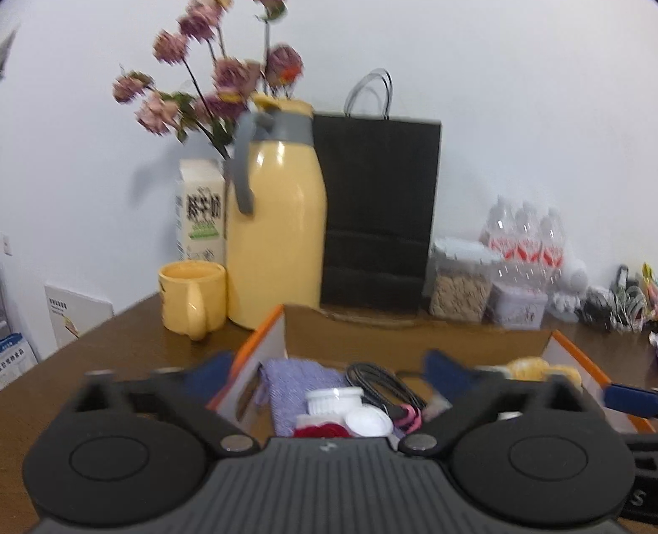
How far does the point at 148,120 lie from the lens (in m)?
0.388

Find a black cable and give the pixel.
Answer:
[378, 384]

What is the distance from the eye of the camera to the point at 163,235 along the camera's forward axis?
689 millimetres

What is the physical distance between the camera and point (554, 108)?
19.46 inches

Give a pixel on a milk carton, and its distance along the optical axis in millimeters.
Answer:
(201, 212), 479 millimeters

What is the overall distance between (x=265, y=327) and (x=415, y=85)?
54.8 centimetres

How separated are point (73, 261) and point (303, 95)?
2.803 ft

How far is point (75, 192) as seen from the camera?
0.706m

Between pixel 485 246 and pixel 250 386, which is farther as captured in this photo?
pixel 485 246

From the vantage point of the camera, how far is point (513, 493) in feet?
0.124

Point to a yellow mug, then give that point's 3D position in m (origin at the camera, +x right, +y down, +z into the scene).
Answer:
[193, 296], at (-0.159, 0.034, 0.343)

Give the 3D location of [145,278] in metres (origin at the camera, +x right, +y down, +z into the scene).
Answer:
(-0.483, 0.028, 0.727)

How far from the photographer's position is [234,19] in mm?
541

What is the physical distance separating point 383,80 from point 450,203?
27.7 centimetres

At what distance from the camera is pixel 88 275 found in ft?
2.501

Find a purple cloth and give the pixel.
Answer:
(289, 380)

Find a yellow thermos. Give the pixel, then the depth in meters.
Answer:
(277, 221), 0.386 meters

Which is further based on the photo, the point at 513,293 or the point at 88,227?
the point at 88,227

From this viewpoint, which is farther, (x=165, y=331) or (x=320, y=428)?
(x=165, y=331)

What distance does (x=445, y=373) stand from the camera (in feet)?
0.385

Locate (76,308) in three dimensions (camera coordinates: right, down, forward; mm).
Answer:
(-847, 134, 795)

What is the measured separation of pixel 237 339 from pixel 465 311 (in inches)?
14.39
